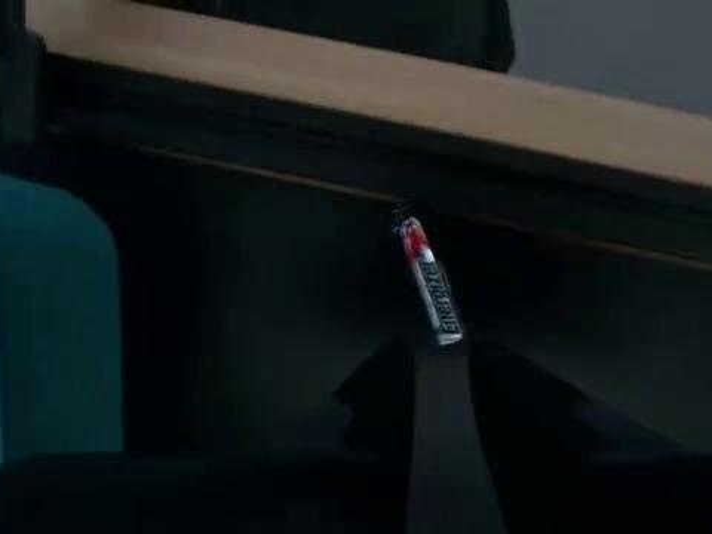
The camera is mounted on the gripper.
Seen from the camera, the point at (67, 177) lies at a depth of 16.2 centimetres.
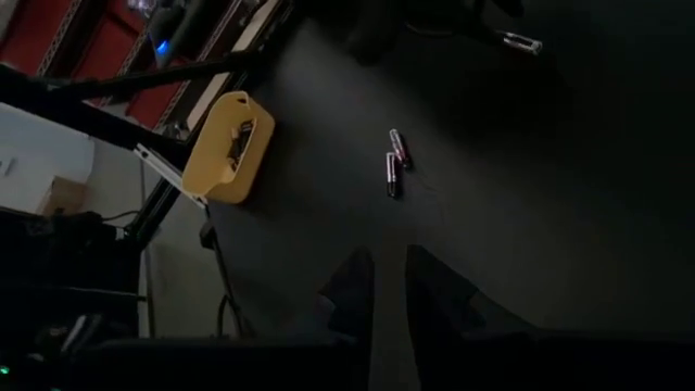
Seen from the camera, the point at (557, 248) lies at a depth of 23.0 centimetres.
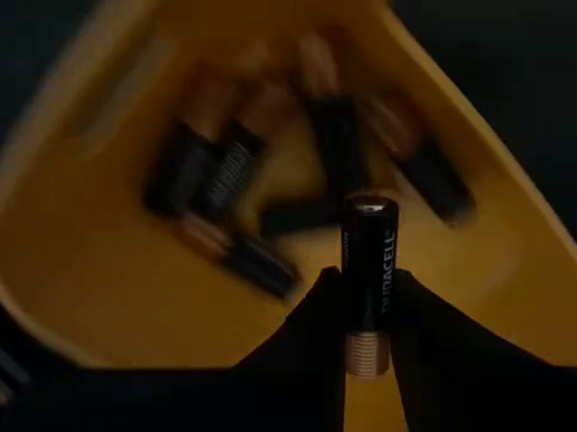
Seen from the camera, the point at (528, 30) lies at a depth of 11.1 centimetres.
